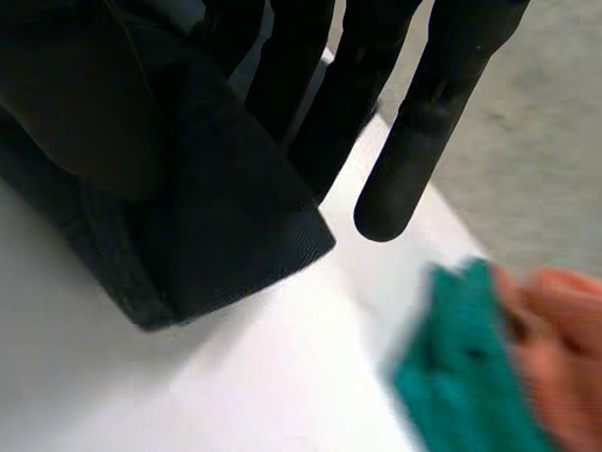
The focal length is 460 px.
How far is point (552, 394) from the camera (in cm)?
22.0
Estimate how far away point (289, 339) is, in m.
0.218
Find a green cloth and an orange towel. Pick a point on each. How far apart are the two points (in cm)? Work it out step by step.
Green cloth: pixel (455, 381), depth ≈ 23.8 cm
Orange towel: pixel (561, 311), depth ≈ 24.8 cm
Gap in the image plane ≈ 7.2 cm
Depth gap = 24.8 − 23.8 = 1.0 cm
Straight-line distance = √(gap in the image plane² + depth gap²) = √(7.2² + 1.0²) = 7.3 cm
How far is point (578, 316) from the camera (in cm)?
23.7
